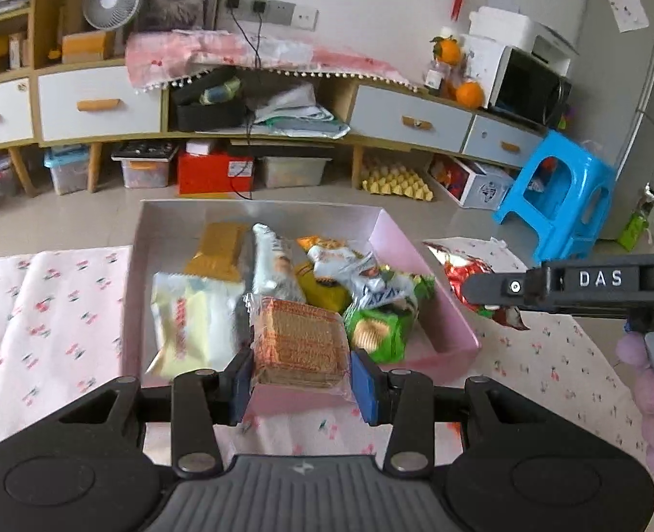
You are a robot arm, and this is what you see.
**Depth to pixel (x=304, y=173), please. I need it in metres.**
Maybe 1.153 metres.

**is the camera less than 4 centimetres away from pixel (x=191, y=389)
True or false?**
False.

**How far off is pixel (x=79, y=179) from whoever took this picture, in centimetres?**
Roughly 89.4 centimetres from the viewpoint.

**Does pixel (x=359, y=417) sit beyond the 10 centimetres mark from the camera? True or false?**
True.

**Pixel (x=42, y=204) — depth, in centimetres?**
Estimated at 83.0 centimetres.

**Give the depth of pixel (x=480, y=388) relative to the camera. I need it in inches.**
The depth is 3.5 inches.

